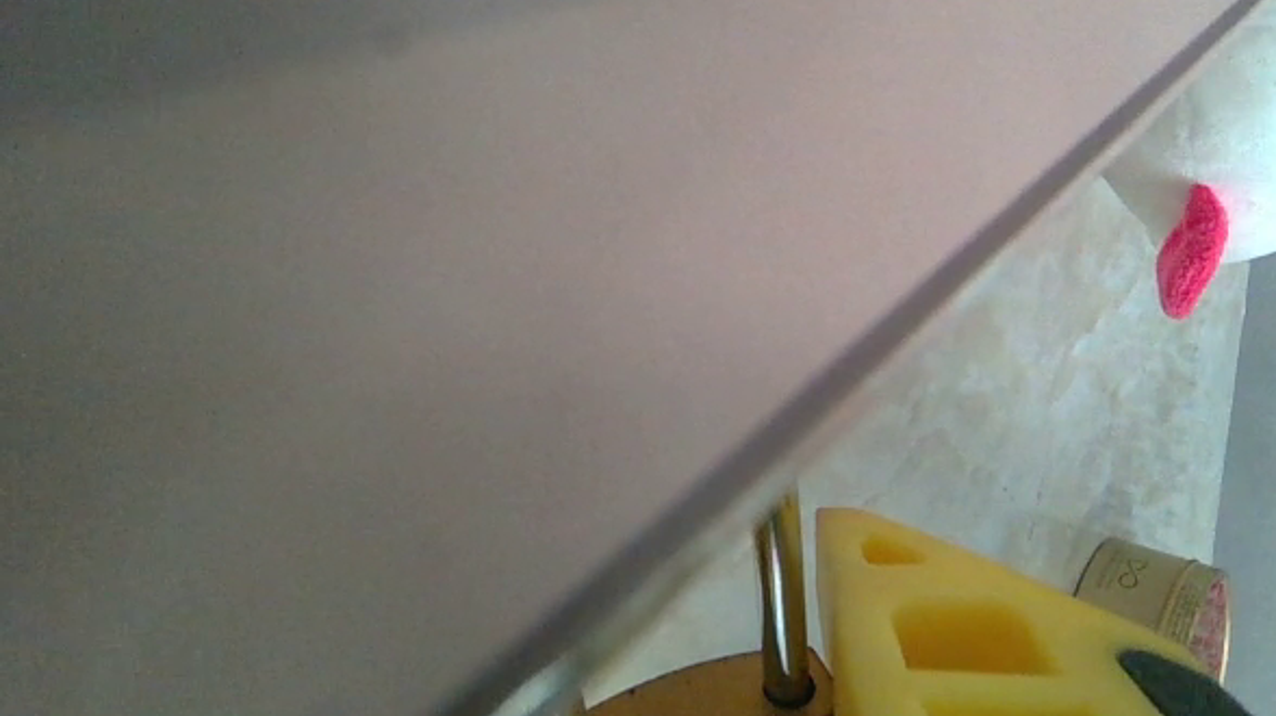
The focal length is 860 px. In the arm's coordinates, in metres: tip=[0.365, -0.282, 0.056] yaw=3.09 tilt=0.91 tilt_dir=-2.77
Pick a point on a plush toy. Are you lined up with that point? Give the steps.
Plush toy: at (1266, 157)
Spot straight below the gripper: (470, 454)
Gap right in the picture ≈ 0.200 m
Gap up in the picture ≈ 0.039 m
Picture right, in the arm's axes = (cos(yaw), sin(yaw)) = (cos(3.09), sin(3.09)) = (-0.999, 0.052)
Picture up, in the arm's axes = (-sin(yaw), cos(yaw)) = (-0.052, -0.999)
Move = gap right * picture right + gap up * picture up = 0.200 * (-0.999, 0.052) + 0.039 * (-0.052, -0.999) = (-0.202, -0.029) m
Goal = tip + move = (0.365, -0.282) + (-0.202, -0.029) = (0.163, -0.311) m
Distance to move = sqrt((-0.202)^2 + (-0.029)^2) = 0.204 m
Lined up (within 0.02 m)? 0.204 >= 0.02, so no
